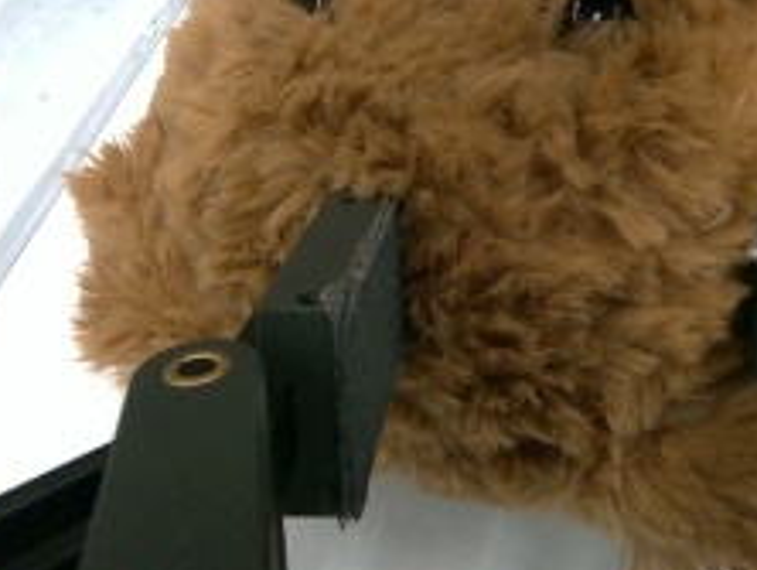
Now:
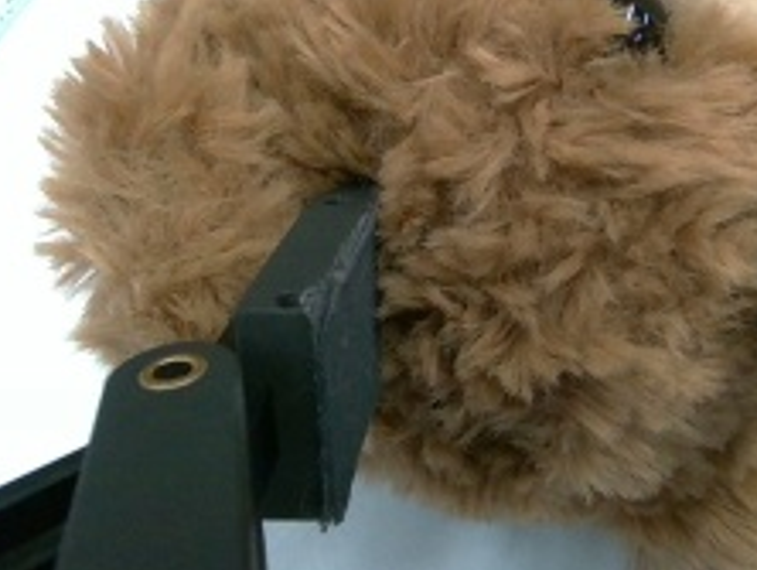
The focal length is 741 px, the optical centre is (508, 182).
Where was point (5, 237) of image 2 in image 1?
hidden
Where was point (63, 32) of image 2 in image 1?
hidden
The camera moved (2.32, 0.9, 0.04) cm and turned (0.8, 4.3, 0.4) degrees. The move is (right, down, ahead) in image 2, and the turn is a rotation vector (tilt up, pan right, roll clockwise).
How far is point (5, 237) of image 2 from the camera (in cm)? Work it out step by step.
Match in image 1: hidden, so can't triangulate
Estimated depth ≈ 18.7 cm
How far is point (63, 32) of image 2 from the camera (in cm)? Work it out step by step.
Match in image 1: hidden, so can't triangulate
Estimated depth ≈ 22.0 cm
